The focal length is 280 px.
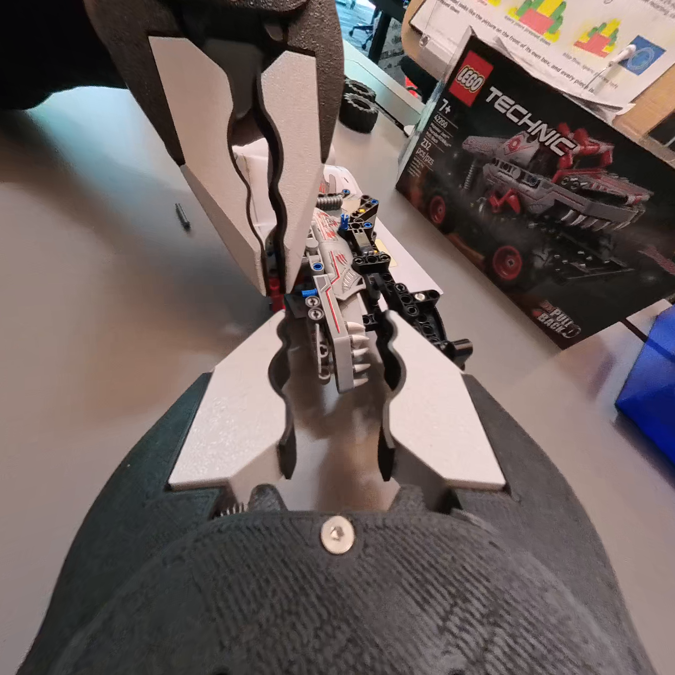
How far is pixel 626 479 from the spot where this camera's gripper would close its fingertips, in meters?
0.265

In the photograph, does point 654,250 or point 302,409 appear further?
point 654,250

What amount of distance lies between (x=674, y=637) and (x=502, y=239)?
0.988ft

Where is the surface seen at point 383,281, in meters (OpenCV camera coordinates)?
(0.026, -0.032, 0.161)

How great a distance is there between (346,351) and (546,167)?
0.821 feet

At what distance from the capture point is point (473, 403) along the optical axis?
81 millimetres

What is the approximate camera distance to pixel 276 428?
0.073 metres

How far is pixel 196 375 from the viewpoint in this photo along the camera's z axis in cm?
16.0

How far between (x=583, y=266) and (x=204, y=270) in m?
0.310

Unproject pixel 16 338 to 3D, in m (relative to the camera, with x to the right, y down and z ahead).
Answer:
(-0.161, 0.000, 0.142)

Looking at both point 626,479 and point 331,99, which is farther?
point 626,479

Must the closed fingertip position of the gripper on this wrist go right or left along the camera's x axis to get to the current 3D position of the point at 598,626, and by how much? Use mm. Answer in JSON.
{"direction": "right", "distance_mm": 40}

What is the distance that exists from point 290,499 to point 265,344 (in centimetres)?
8.8

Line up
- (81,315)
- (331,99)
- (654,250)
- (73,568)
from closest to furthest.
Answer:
(73,568)
(331,99)
(81,315)
(654,250)

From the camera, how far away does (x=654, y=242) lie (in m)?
0.209

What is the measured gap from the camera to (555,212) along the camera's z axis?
9.65 inches

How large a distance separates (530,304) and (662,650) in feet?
0.811

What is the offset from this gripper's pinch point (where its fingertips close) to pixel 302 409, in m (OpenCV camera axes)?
(-0.021, 0.057, 0.016)

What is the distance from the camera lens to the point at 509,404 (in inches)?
8.80

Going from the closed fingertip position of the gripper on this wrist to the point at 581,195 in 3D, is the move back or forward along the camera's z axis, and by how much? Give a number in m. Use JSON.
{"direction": "forward", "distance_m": 0.076}

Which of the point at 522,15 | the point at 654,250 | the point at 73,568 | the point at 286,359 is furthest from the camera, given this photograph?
the point at 522,15

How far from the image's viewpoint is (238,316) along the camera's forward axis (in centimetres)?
18.9

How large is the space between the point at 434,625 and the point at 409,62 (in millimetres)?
2589

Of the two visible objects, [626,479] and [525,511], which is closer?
[525,511]

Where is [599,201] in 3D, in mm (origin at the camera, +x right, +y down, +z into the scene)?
(206, -107, 222)

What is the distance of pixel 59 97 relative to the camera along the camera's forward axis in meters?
0.248

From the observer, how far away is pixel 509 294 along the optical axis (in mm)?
300
